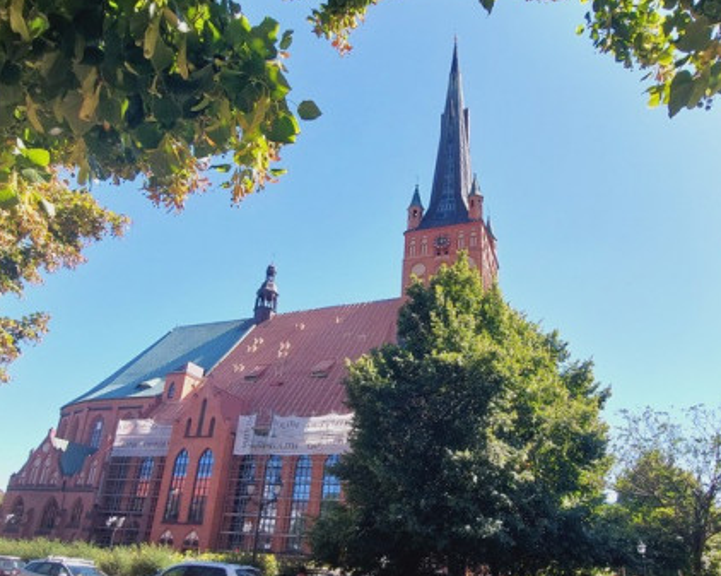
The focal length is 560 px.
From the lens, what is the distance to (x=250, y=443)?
3252 centimetres

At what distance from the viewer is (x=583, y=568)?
60.9ft

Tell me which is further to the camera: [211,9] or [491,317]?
[491,317]

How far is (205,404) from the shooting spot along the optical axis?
1761 inches

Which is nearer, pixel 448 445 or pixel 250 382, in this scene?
pixel 448 445

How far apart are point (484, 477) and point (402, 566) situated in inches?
198

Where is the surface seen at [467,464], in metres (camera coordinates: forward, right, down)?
(16.51, 3.33, 5.51)

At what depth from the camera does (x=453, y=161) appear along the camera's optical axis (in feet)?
174

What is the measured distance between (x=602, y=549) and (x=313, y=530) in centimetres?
1005

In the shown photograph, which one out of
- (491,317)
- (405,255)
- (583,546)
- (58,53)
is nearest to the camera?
(58,53)

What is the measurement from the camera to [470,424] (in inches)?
687

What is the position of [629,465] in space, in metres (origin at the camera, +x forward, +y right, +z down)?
(7.56, 3.89, 2.58)

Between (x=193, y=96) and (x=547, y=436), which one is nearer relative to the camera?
(x=193, y=96)

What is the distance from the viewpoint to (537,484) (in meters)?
17.4

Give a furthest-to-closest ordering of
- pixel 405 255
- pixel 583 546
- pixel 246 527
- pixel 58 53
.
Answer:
pixel 405 255 → pixel 246 527 → pixel 583 546 → pixel 58 53

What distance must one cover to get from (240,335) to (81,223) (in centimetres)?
4881

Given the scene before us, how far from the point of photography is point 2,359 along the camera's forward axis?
9565 millimetres

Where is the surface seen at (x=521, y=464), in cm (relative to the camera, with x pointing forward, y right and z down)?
(1769, 540, 592)

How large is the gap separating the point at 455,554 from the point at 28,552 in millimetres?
24602

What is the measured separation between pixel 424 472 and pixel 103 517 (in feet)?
137

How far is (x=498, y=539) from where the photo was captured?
15709 millimetres

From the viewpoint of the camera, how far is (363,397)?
747 inches

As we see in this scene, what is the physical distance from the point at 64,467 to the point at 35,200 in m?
58.1
